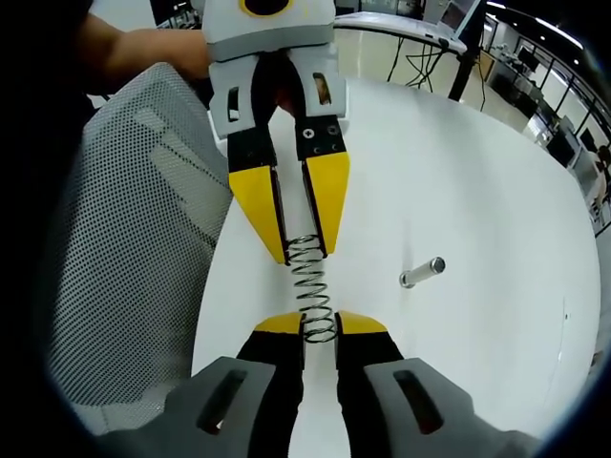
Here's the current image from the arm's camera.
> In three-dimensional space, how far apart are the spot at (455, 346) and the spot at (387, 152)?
0.241 m
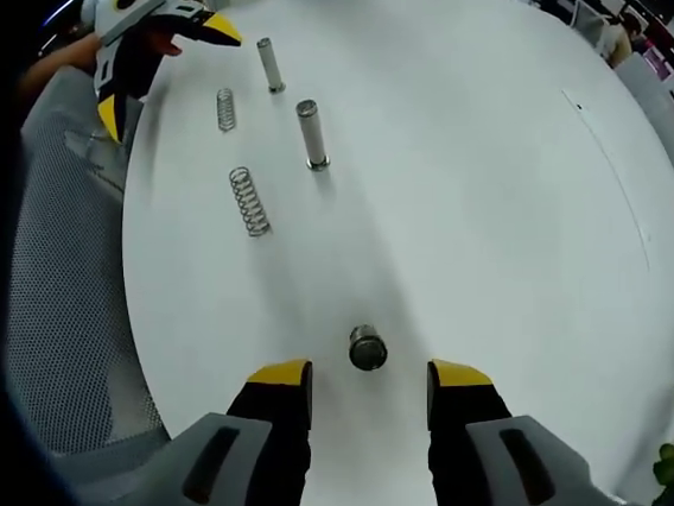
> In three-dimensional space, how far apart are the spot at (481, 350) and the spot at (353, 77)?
0.252 m
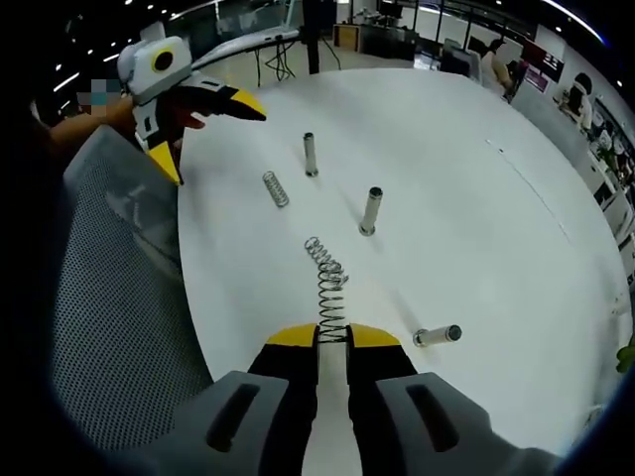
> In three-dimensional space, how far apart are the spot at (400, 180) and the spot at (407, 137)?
0.116 m
